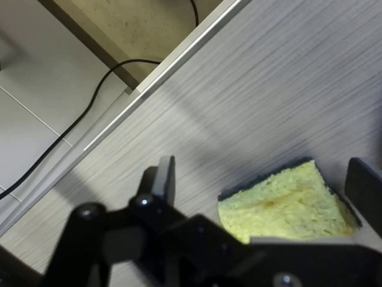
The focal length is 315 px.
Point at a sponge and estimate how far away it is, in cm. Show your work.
Position in the image: (290, 205)
Edges: (218, 209), (339, 197)
Apparent size = √((339 − 218)² + (209 − 197)²) = 122 px
True size ≈ 6.7 cm
Distance from the camera = focal length × true size / apparent size = 315 × 6.7 / 122 = 17.3 cm
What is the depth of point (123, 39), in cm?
121.2
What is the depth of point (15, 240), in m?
0.272
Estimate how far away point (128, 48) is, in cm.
122.8
